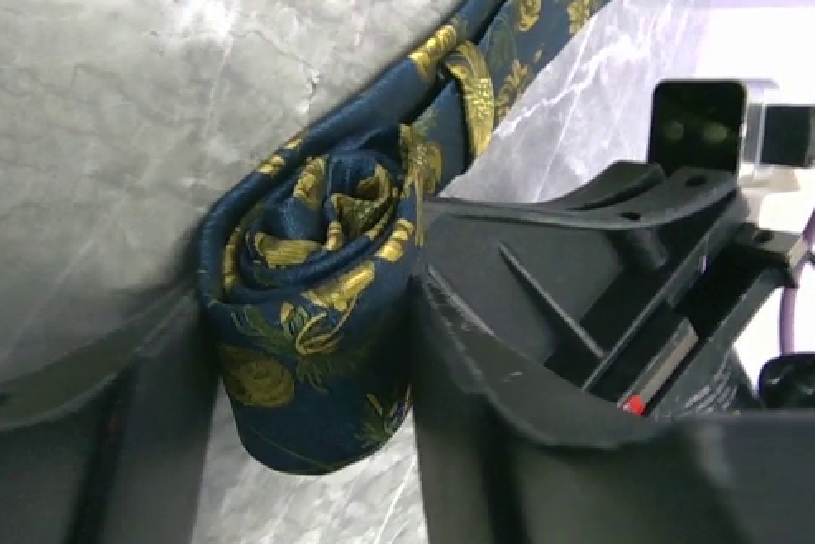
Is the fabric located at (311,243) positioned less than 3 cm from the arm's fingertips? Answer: Yes
